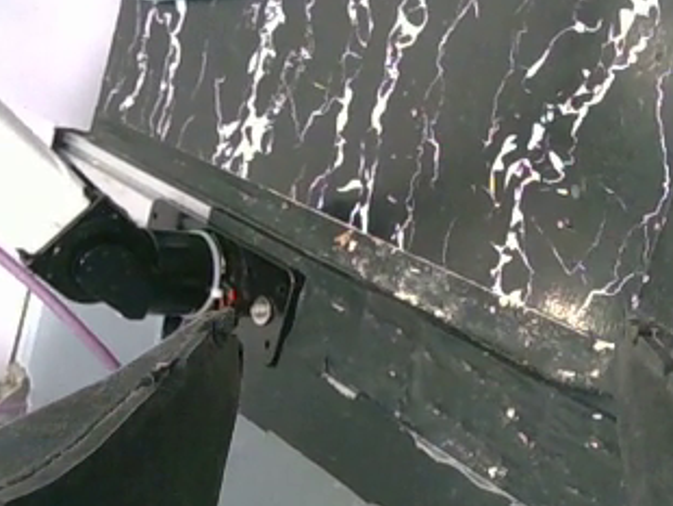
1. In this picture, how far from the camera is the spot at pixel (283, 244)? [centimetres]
60.8 centimetres
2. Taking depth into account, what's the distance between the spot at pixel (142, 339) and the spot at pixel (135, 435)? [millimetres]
648 millimetres
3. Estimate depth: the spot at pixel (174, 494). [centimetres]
11.6 centimetres
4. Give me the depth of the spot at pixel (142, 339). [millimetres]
733 millimetres
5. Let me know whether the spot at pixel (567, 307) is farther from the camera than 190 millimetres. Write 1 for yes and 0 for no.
1
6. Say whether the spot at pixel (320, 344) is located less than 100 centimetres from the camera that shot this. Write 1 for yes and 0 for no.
1
